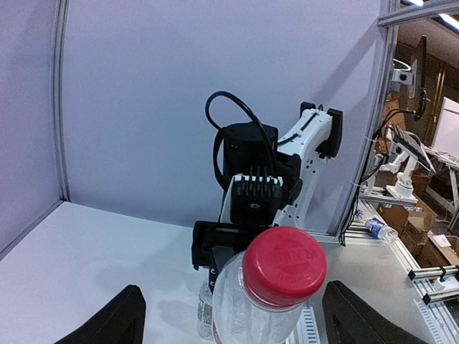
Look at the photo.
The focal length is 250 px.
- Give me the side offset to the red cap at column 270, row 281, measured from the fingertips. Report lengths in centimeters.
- Right by 1.5 centimeters.
